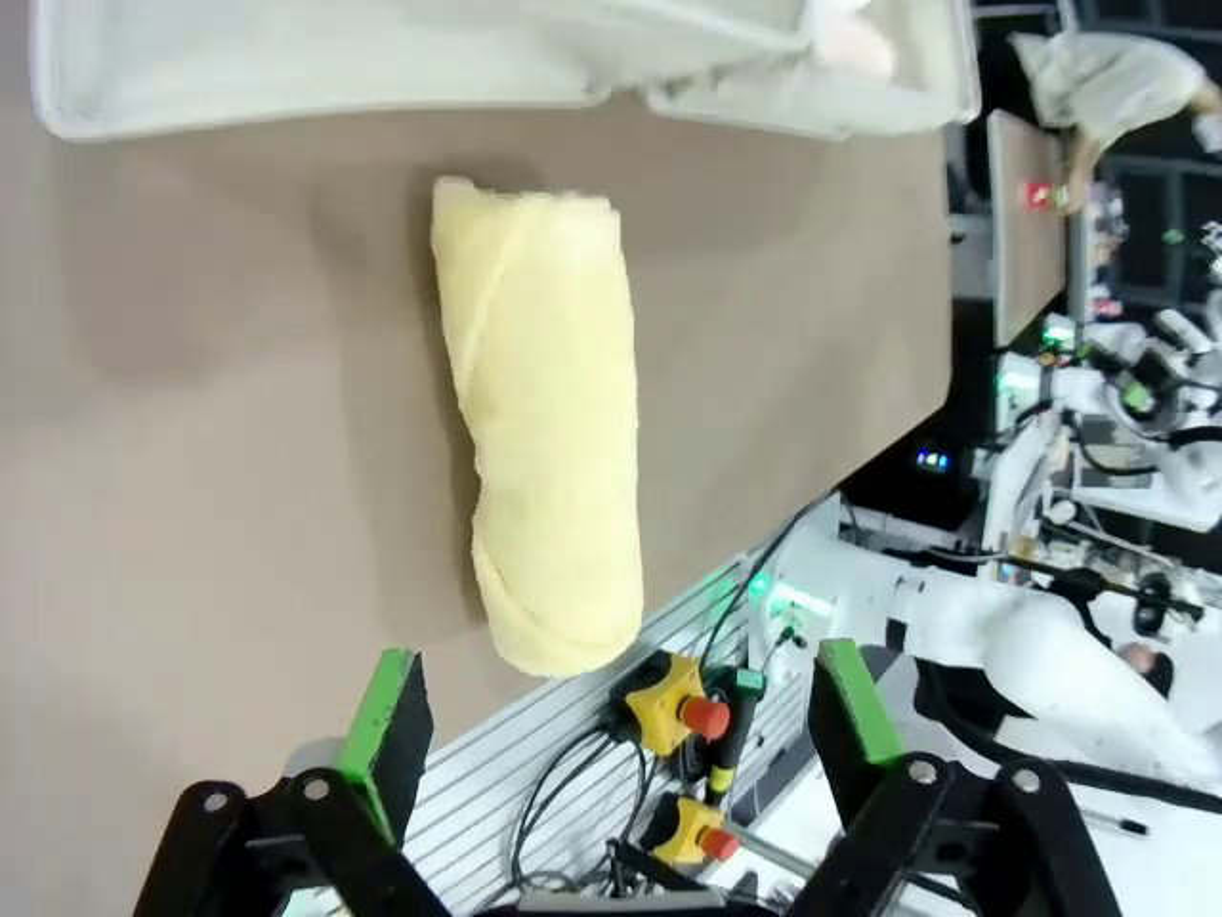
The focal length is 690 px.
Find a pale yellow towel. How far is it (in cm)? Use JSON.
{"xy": [531, 277], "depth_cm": 25.7}
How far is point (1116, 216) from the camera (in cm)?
283.4
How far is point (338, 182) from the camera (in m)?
0.251
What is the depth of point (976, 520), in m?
1.830
